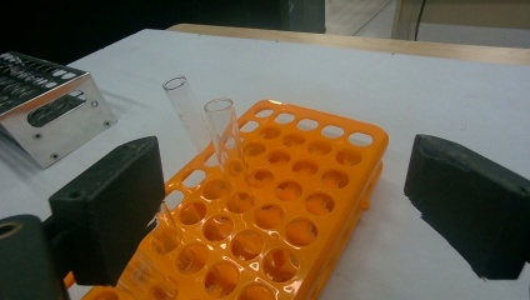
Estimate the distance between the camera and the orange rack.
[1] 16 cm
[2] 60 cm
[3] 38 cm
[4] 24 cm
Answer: [1]
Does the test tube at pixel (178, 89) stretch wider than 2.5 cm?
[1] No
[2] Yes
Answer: [1]
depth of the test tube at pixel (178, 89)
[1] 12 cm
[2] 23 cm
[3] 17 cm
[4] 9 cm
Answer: [3]
